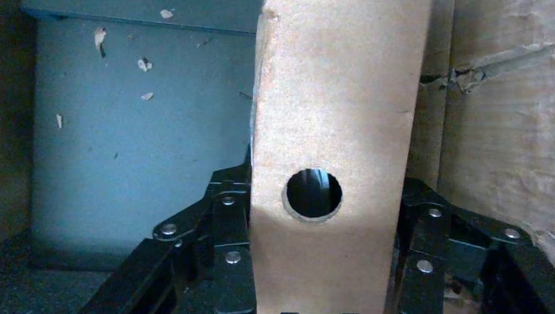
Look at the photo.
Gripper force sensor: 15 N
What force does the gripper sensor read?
The gripper force sensor reads 15 N.
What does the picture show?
Black gripper fingers are on either side of a light brown piece with a round hole, above a dark blue-grey surface with small scraps on it and worn cardboard to the right.
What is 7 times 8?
7 times 8 is 56.
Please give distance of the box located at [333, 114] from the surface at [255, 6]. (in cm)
The actual distance between the box located at [333, 114] and the surface at [255, 6] is close to 13.6 centimetres.
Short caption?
Gripper around a brown piece with a round hole
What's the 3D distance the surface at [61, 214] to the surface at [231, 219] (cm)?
Going straight from the surface at [61, 214] to the surface at [231, 219] covers 19.3 centimetres.
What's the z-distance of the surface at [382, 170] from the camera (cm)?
From the viewpoint of this photo, the surface at [382, 170] is 11.9 centimetres away.
